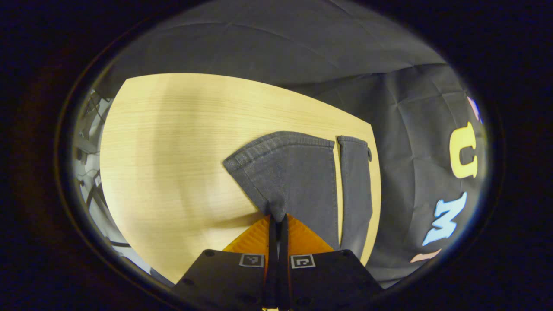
Q: Estimate the distance from the camera to the desk near (173, 151).
A: 0.112 meters
Q: How far off is the surface at (324, 153) from whoever took this picture?
A: 0.246 meters
Q: quick q: the surface at (389, 176) farther from cam than the surface at (344, 129)?
A: Yes
Q: i need the depth for the surface at (249, 187)
A: 0.155 meters
